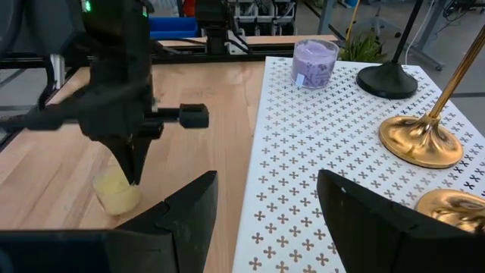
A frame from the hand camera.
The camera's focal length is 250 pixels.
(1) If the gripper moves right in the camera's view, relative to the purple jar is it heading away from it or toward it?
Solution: Toward it
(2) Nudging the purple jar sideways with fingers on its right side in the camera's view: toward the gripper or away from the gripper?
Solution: Toward the gripper
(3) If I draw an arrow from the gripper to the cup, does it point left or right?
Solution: Left
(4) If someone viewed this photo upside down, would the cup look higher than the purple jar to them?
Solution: Yes
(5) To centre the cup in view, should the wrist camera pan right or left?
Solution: Left
